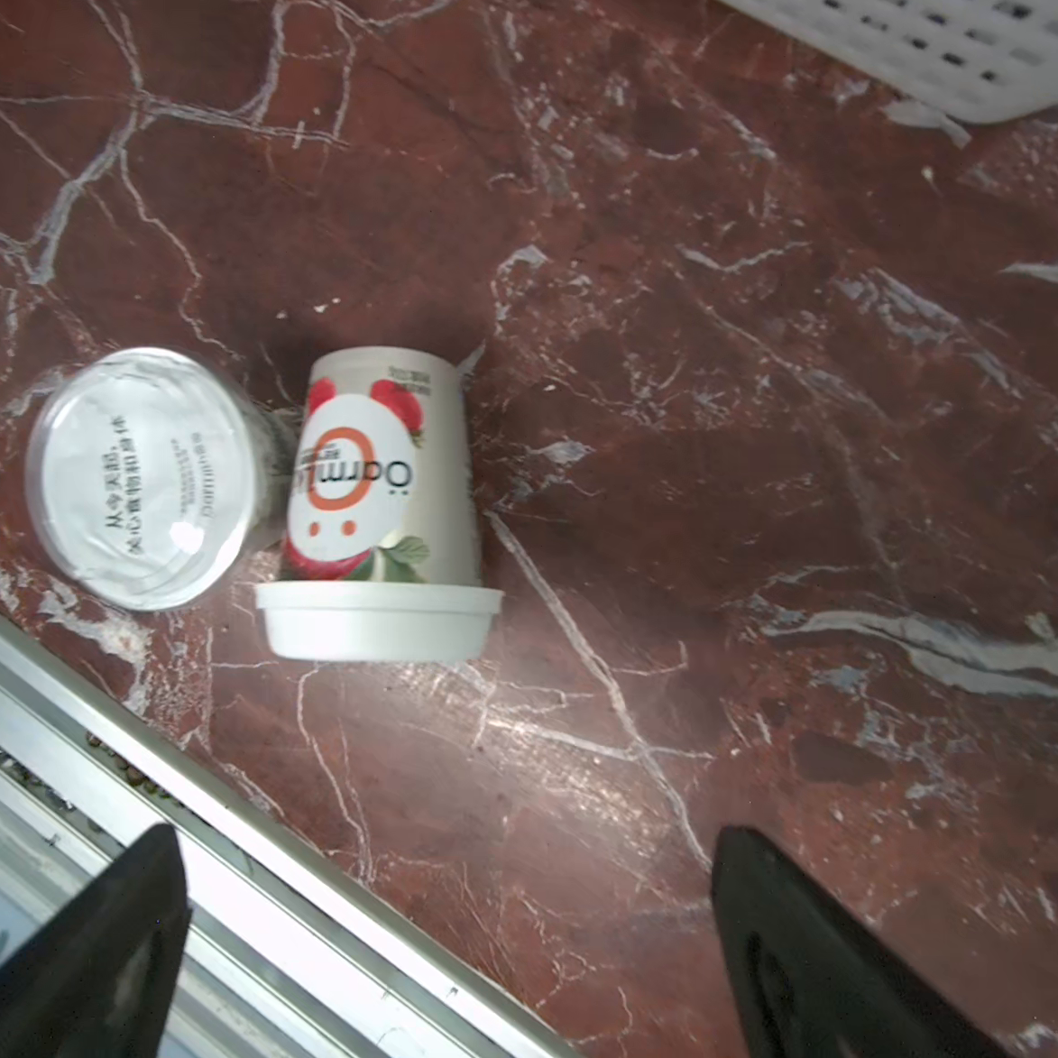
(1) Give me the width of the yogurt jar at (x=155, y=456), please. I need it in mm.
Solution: I'd estimate 76 mm.
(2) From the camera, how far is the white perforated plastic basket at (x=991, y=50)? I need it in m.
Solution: The white perforated plastic basket at (x=991, y=50) sits about 0.142 m away.
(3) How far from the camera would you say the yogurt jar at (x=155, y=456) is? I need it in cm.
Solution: 17.9 cm, roughly.
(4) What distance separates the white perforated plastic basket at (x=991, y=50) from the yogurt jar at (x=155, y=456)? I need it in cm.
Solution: The distance is about 23.3 cm.
